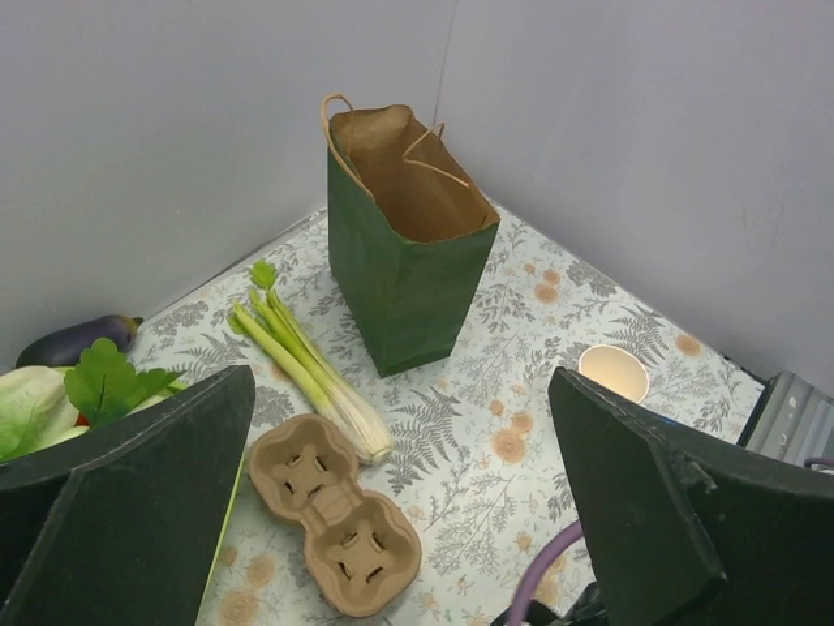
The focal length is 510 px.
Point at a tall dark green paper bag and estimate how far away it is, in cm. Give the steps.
Pixel: (412, 224)
Opposite edges: (407, 107), (421, 364)
Apparent span = sqrt((421 - 407)^2 + (364 - 107)^2) = 257 px
Physical span ≈ 33.1 cm
Depth = focal length * physical span / apparent span = 510 * 33.1 / 257 = 65.7 cm
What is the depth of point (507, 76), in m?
0.83
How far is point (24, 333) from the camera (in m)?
0.59
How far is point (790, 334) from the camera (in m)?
0.76
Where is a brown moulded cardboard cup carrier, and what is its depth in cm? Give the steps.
Pixel: (362, 553)
Opposite edges: (280, 425), (391, 597)
Apparent span = sqrt((391 - 280)^2 + (597 - 425)^2) = 205 px
Physical span ≈ 21.0 cm
Depth = focal length * physical span / apparent span = 510 * 21.0 / 205 = 52.2 cm
